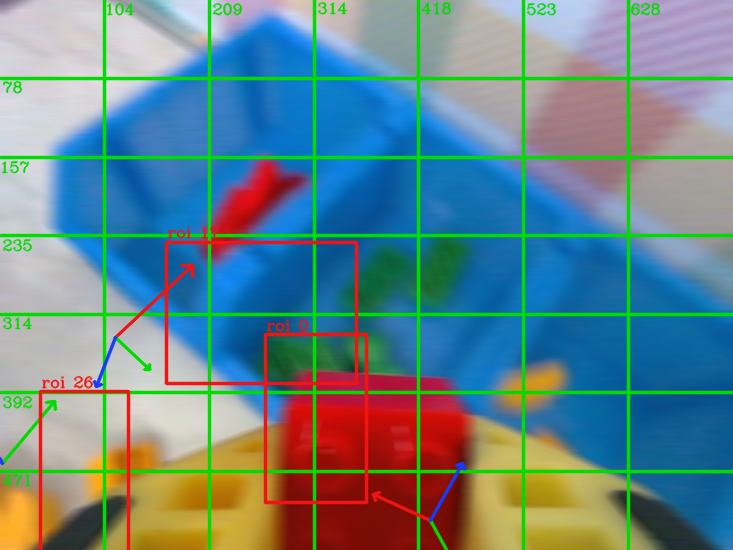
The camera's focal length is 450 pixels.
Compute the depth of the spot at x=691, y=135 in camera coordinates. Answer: 30.7cm
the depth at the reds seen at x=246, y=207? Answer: 35.7cm
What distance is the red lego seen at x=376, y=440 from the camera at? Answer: 7.3cm
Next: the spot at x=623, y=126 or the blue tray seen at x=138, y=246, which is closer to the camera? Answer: the spot at x=623, y=126
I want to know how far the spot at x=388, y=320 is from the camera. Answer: 38.0cm
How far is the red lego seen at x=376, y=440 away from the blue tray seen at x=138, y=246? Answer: 37.3cm
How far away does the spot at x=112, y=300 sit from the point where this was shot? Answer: 36.7cm
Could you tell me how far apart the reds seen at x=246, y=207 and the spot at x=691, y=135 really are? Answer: 32.5cm
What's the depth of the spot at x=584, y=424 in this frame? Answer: 36.3cm
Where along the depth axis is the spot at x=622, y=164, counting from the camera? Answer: 35.0cm
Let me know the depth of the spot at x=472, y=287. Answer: 40.2cm
